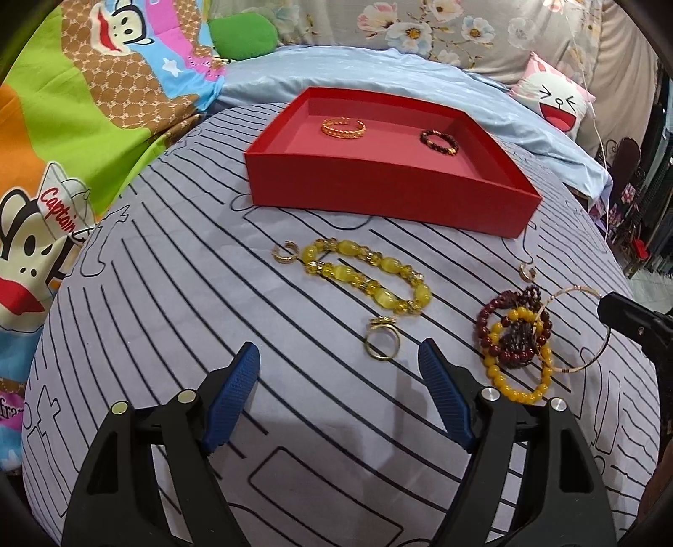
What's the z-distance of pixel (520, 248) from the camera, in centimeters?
19.5
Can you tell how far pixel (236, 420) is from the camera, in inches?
3.1
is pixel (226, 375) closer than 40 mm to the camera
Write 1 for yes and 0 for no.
0
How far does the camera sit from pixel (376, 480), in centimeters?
9.4
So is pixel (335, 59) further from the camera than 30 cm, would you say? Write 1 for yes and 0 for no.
1
